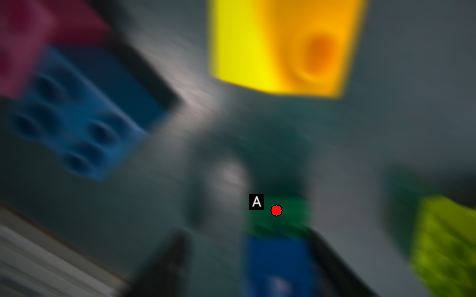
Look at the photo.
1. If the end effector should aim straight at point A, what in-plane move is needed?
Right: 1.7 cm, up: 2.5 cm.
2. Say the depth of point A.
8.1 cm.
